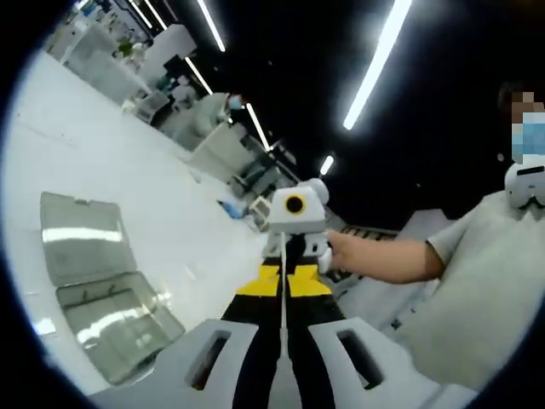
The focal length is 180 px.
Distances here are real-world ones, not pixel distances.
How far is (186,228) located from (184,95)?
4398 mm

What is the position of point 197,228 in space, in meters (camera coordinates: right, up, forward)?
(-0.291, -0.107, 0.583)

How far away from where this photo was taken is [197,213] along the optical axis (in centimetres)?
68.2

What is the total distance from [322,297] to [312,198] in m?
0.170

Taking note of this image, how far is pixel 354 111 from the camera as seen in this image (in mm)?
2222

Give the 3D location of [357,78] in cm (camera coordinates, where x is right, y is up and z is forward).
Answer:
(120.7, 186.8, 219.7)

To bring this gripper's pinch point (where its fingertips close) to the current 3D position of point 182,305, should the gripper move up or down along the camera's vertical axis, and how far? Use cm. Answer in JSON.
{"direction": "down", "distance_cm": 15.7}

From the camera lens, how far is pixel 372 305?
1.726m

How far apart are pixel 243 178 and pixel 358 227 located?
4443mm

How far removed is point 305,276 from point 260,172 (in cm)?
225.1

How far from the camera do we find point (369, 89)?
5.570ft

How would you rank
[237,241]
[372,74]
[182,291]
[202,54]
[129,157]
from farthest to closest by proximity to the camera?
[202,54] → [372,74] → [237,241] → [129,157] → [182,291]

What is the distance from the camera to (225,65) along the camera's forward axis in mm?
3808

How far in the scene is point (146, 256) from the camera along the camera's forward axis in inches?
11.18

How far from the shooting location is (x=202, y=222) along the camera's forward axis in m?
0.658

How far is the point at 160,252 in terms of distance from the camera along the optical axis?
334mm

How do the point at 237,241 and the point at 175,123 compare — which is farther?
the point at 175,123

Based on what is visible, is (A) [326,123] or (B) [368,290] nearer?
(B) [368,290]

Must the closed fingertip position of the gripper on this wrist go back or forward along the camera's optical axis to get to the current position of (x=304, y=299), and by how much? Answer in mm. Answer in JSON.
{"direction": "back", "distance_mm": 47}

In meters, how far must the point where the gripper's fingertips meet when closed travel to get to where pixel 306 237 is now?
0.121

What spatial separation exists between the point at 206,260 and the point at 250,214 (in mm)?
828

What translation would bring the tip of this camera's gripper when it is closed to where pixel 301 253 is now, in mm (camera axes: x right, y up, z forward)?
(30, -21, 102)

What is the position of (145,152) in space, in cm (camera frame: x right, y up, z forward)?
(-60.7, 20.7, 62.9)

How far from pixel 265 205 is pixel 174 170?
2.463ft

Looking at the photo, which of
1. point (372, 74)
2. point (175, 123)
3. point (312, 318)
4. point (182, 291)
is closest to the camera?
point (312, 318)

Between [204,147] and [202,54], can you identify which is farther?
[202,54]

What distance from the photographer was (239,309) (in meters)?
0.069
